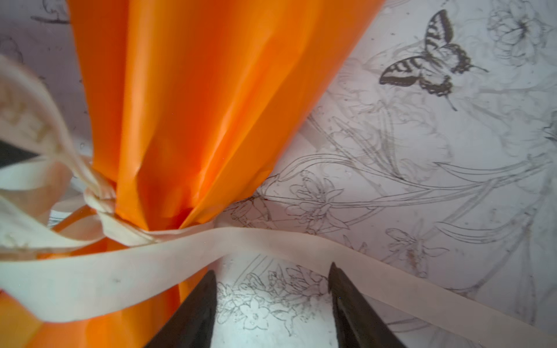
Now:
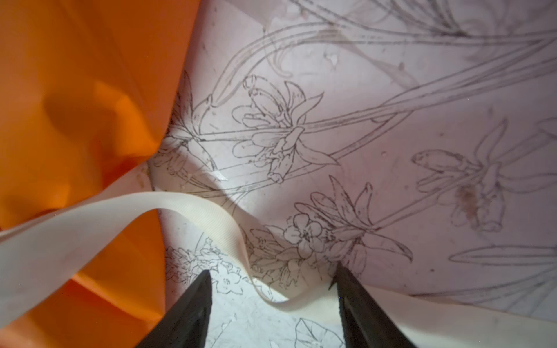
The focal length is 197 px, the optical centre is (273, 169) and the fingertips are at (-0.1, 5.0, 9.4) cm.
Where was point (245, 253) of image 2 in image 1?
[278, 288]
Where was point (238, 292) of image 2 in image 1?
[264, 327]
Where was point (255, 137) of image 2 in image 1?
[302, 204]
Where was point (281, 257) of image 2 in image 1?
[306, 293]
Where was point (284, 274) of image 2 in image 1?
[305, 308]
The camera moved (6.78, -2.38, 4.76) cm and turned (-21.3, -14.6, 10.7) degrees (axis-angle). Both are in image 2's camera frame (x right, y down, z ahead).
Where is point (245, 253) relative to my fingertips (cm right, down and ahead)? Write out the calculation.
Same point in image 1: (278, 288)
Lens distortion: small
With the camera's turn undone = (278, 288) rotated by (21.3, 14.6, -10.7) degrees = (340, 199)
Disparity in x = 340 - 245 = 95 px
Pixels from centre = 340 - 273 = 67 px
Depth = (focal length * move right - pixels from centre * move ahead) / disparity = (197 * 6.78 - 67 * 4.76) / 95 = (1335.66 - 318.92) / 95 = 1016.74 / 95 = 10.7 cm
Right of the camera ≈ -1.5 cm
Down from the camera ≈ 4.3 cm
Offset = (right, down, depth) - fingertips = (-1.5, 4.3, 10.7) - (-0.1, 5.0, 9.4) = (-1.4, -0.7, 1.3) cm
If I closed now, would that point be between the fingertips? maybe
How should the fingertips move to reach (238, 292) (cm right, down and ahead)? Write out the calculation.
Same point in image 1: (264, 327)
Lens distortion: small
With the camera's turn undone = (264, 327) rotated by (21.3, 14.6, -10.7) degrees = (331, 229)
Disparity in x = 331 - 238 = 93 px
Pixels from centre = 331 - 273 = 58 px
Depth = (focal length * move right - pixels from centre * move ahead) / disparity = (197 * 6.78 - 58 * 4.76) / 93 = (1335.66 - 276.08) / 93 = 1059.58 / 93 = 11.4 cm
Right of the camera ≈ -2.0 cm
Down from the camera ≈ 6.7 cm
Offset = (right, down, depth) - fingertips = (-2.0, 6.7, 11.4) - (-0.1, 5.0, 9.4) = (-1.9, 1.7, 2.0) cm
If I closed now, would that point be between the fingertips? no
